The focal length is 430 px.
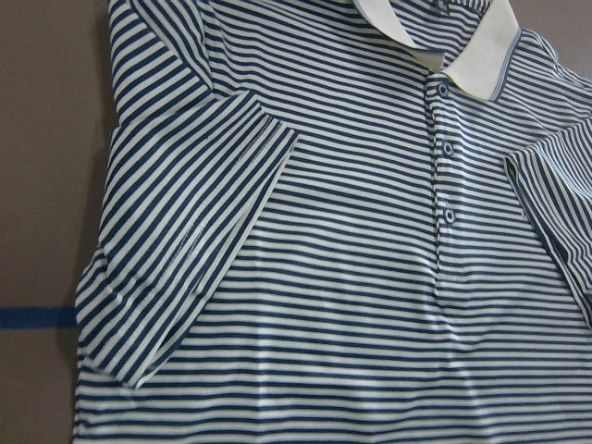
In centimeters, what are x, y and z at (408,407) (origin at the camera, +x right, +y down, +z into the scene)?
(6.8, 11.2, 26.3)

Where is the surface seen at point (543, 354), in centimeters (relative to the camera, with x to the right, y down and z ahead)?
(18.1, 9.6, 31.5)

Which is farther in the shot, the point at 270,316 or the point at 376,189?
the point at 376,189

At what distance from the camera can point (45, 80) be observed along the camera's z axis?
0.728 feet

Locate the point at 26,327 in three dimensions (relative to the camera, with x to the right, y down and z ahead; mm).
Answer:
(-124, 47, 197)

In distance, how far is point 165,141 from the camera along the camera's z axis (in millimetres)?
232

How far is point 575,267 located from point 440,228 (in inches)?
5.38

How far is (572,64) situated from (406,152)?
238 mm

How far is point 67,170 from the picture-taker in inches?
8.58

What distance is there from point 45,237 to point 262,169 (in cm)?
11.8

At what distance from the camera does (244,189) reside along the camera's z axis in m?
0.249

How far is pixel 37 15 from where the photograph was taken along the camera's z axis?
227 mm

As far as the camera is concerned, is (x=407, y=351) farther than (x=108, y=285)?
Yes

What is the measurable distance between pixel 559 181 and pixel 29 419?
1.276 feet

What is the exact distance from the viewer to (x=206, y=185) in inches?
9.42

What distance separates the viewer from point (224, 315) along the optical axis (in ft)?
0.758

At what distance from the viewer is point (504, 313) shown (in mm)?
309

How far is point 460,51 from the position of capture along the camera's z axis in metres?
0.350

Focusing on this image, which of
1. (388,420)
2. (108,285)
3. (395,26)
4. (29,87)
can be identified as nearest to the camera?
(108,285)

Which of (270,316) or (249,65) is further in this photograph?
(249,65)

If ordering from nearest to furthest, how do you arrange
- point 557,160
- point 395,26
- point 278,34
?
point 278,34 → point 395,26 → point 557,160

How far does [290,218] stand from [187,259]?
0.067m

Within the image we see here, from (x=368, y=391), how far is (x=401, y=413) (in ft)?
0.089
